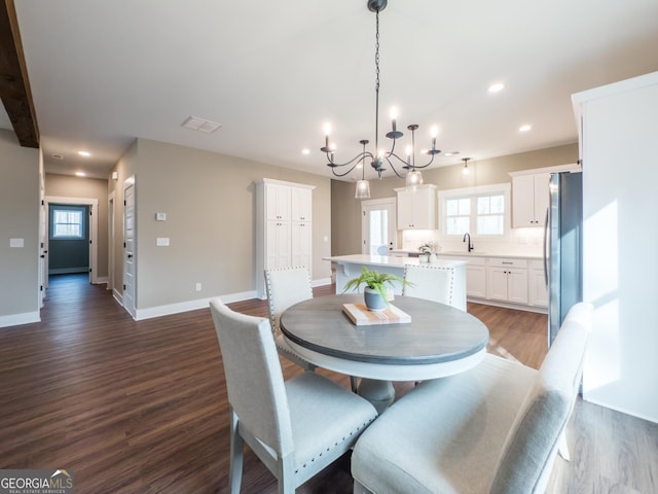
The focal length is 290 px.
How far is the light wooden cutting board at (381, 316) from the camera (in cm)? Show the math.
Opposite edges: (345, 315), (410, 315)
Actual size ≈ 35.1 cm
Apparent size = 410 - 345 = 65 px
Distance = focal length · actual size / apparent size = 290 · 35.1 / 65 = 156.6 cm
